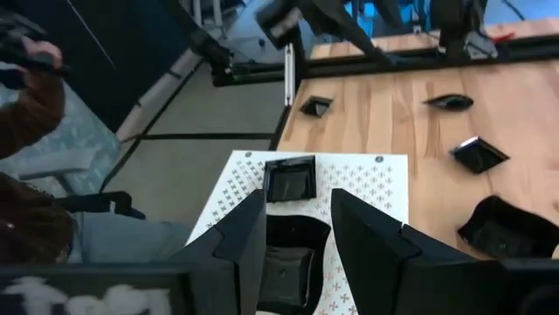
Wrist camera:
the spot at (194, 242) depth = 0.07 m
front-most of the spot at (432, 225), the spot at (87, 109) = the spot at (432, 225)
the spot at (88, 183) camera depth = 2.09 m
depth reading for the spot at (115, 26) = 2.62 m
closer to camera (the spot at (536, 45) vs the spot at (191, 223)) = the spot at (536, 45)
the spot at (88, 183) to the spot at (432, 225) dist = 2.35 m
